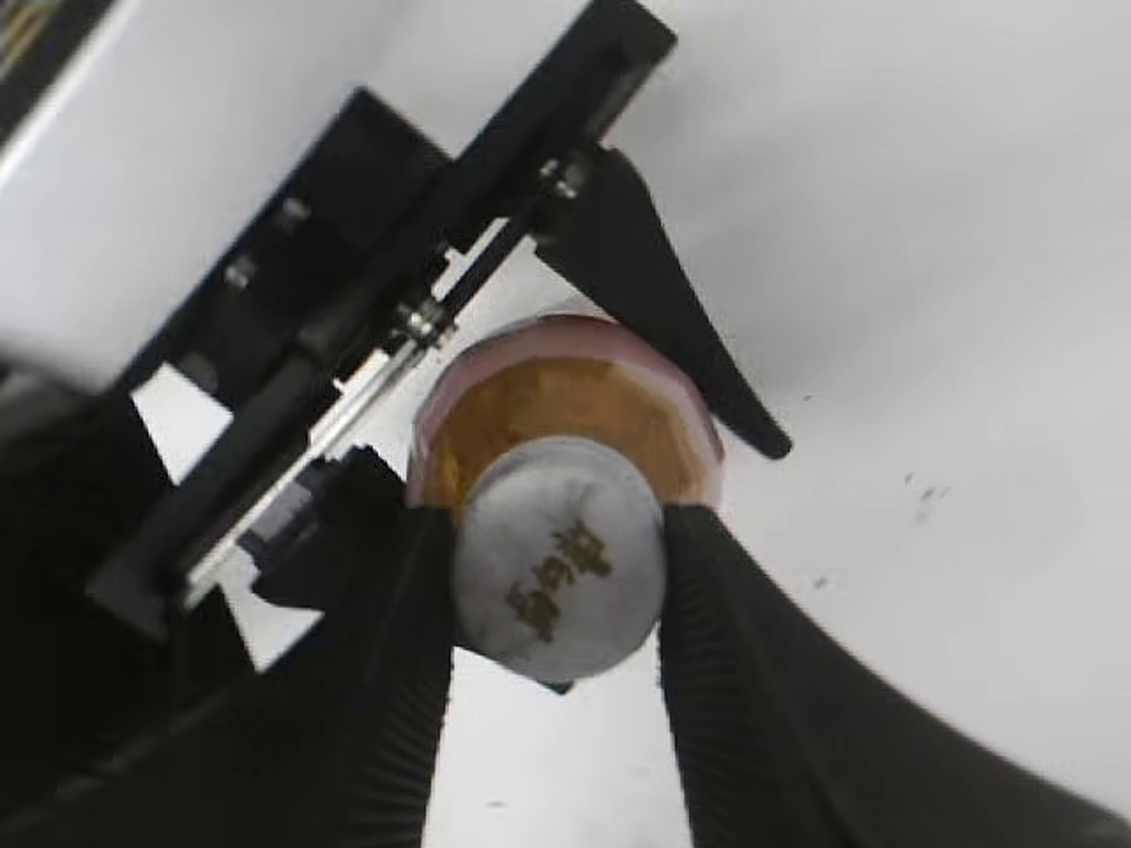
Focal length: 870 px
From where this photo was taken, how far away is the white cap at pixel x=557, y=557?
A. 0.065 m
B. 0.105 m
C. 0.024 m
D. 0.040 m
B
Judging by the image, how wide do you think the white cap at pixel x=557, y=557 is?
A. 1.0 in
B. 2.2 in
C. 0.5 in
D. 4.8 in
A
